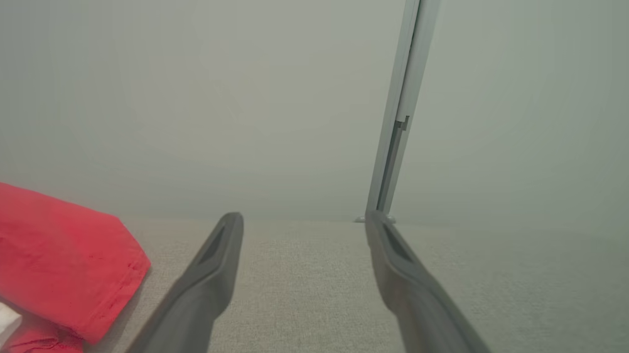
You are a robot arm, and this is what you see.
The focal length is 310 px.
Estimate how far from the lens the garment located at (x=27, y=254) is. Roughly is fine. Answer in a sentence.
The depth is 210 mm.
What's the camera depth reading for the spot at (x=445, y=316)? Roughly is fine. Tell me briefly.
63 mm from the camera.
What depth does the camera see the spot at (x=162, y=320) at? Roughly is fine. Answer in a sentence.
It's 63 mm away.
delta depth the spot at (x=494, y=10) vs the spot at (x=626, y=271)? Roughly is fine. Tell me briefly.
Close to 239 mm.
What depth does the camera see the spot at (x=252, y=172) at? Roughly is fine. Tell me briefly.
Around 696 mm.
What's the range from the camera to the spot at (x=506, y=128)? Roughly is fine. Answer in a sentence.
The depth is 758 mm.
